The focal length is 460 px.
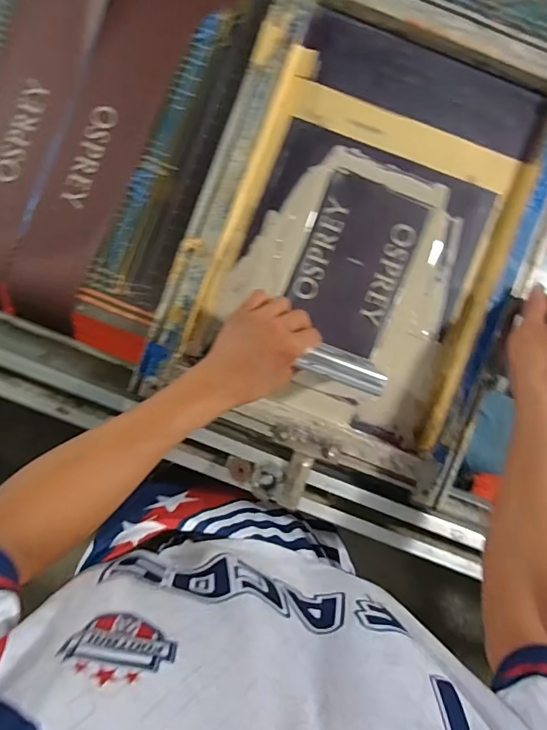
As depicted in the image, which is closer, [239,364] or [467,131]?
[239,364]

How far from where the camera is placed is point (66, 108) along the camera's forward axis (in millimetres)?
513

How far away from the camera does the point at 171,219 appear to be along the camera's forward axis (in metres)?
0.533

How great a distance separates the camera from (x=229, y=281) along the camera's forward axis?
538mm

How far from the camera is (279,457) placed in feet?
1.743

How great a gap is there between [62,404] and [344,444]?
0.329 metres

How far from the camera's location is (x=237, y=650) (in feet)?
0.882

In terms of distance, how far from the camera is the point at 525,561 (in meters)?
0.379

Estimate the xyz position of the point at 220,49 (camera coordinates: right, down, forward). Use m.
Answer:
(-0.062, -0.370, 0.514)

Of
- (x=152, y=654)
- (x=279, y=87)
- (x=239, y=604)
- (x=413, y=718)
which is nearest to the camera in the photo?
(x=152, y=654)

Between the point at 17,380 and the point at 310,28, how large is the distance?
530 millimetres

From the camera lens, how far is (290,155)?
0.521 meters

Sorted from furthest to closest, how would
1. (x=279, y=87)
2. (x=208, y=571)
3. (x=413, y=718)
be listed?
(x=279, y=87) > (x=208, y=571) > (x=413, y=718)

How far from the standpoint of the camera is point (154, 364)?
0.520 metres

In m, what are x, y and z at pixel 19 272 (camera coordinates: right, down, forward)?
(-0.305, -0.112, 0.539)

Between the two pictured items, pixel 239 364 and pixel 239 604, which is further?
pixel 239 364

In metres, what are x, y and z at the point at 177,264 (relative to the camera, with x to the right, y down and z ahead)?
(-0.109, -0.115, 0.511)

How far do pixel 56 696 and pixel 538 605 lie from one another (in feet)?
1.128

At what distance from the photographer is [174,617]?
287mm

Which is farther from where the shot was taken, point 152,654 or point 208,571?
point 208,571

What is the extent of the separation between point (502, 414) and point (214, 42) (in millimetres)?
555

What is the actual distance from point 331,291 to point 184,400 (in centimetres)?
24.0

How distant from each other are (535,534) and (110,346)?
59.6 centimetres
